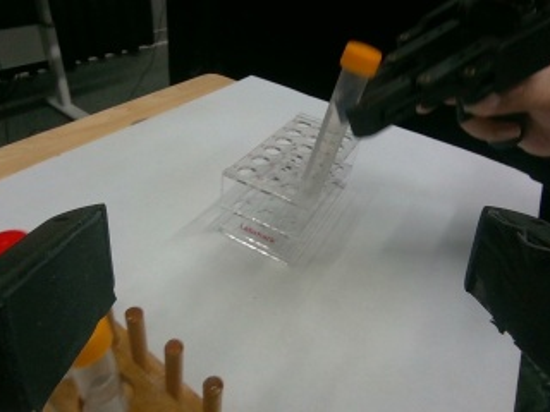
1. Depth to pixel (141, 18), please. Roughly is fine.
Roughly 242 cm.
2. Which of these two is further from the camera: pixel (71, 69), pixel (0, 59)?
Pixel (71, 69) sits farther back.
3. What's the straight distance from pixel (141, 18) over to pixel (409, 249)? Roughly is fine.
Somewhere around 262 cm.
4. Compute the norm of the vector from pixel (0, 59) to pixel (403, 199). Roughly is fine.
Straight line: 176 cm.
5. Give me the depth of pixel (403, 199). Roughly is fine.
Somewhere near 45 cm.
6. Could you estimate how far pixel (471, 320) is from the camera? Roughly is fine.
I'd estimate 32 cm.
